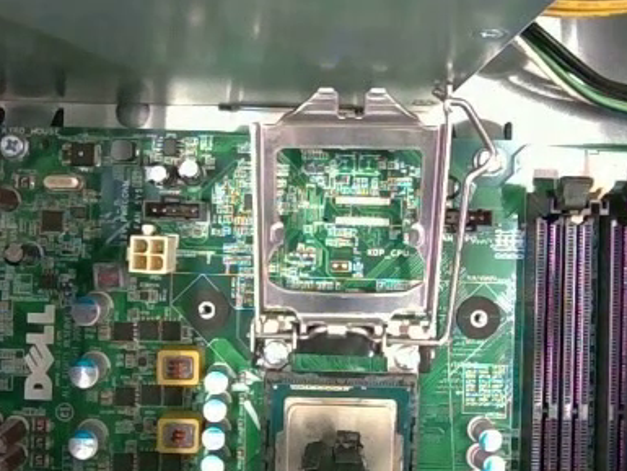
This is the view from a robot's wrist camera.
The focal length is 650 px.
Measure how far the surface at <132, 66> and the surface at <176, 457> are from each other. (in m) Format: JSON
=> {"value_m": 0.105}
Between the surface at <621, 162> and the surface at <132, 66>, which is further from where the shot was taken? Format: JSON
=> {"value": "surface at <621, 162>"}
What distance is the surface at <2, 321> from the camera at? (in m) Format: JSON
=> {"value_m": 0.177}
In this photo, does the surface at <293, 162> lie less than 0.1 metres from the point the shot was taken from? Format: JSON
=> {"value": false}
